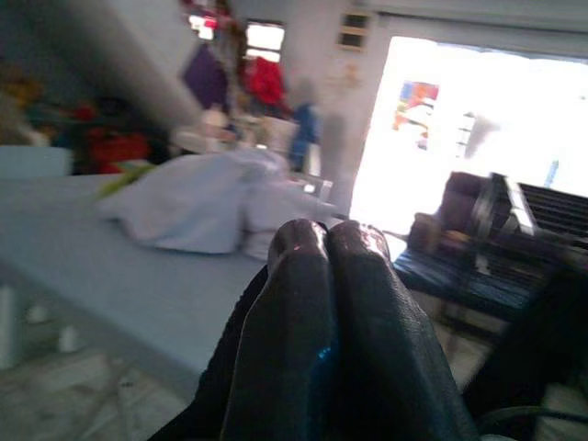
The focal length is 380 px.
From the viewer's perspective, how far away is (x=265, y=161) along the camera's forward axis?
63.4 cm

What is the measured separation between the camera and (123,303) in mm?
426

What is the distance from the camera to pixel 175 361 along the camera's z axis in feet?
1.181

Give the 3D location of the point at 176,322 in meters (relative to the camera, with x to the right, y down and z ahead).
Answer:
(-0.136, 0.112, 0.415)

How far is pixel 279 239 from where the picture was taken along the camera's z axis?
87mm

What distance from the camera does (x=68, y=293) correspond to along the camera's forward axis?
423mm

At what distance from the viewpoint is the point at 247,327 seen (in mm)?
63

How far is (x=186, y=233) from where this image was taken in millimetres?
576

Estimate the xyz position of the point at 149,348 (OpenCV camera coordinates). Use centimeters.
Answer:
(-15.0, 12.7, 37.2)

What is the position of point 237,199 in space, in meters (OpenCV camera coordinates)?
(-0.099, -0.036, 0.603)

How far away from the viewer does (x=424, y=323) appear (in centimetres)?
6.4

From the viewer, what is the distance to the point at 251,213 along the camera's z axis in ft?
2.024
